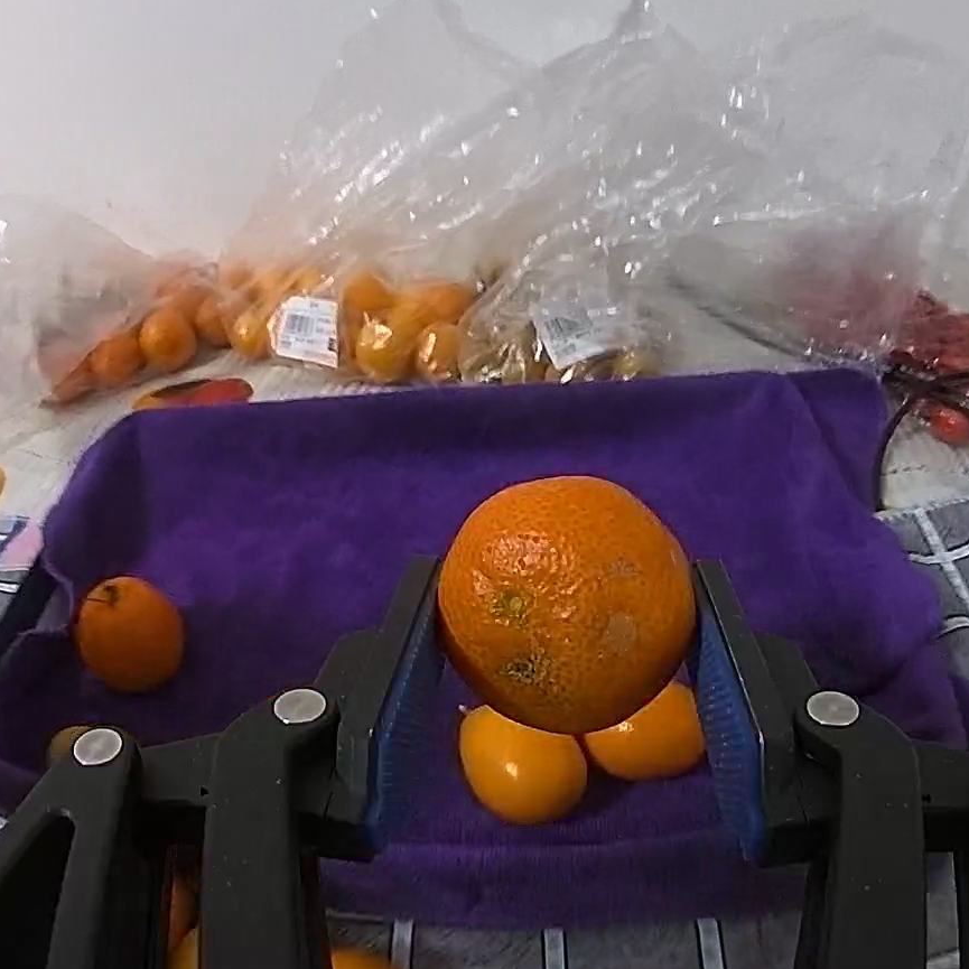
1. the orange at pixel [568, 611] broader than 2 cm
Yes.
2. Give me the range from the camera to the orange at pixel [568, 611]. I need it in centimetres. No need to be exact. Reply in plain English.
That's 9 cm.
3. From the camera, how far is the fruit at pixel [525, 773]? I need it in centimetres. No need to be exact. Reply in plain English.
16 cm or so.
